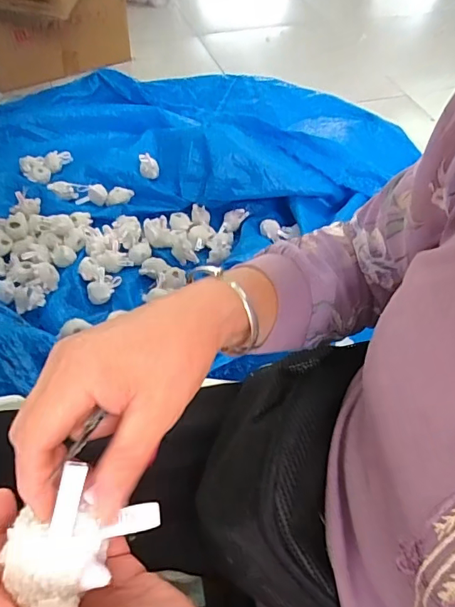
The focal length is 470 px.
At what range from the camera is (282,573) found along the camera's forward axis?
300 millimetres

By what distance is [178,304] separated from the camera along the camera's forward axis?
10.76 inches

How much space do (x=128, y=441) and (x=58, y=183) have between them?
107.3 cm

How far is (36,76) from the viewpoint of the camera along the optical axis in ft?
4.887

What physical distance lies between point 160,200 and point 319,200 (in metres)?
0.398

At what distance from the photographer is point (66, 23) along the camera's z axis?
1.308m

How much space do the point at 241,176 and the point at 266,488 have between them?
90.4 centimetres

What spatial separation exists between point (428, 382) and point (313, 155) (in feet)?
3.376

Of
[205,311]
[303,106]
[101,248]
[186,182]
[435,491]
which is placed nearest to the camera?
[435,491]

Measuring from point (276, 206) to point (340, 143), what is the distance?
24.2 centimetres

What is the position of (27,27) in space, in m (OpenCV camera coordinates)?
(-0.542, -0.749, 1.278)

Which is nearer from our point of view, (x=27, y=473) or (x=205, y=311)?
(x=27, y=473)

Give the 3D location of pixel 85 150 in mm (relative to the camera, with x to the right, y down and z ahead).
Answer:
(-385, -415, 1276)

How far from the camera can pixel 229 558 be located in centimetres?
32.7

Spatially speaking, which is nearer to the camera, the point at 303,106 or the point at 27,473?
the point at 27,473

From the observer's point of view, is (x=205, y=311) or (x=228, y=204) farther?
(x=228, y=204)

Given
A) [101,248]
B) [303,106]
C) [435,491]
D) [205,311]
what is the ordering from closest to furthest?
[435,491], [205,311], [101,248], [303,106]

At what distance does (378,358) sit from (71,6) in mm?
1408

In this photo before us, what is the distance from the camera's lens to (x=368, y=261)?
371mm

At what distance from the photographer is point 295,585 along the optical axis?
299 millimetres

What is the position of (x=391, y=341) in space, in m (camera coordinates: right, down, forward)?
(0.093, 0.021, 0.267)

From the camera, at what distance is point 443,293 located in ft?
0.805

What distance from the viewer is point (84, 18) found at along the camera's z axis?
4.479 feet
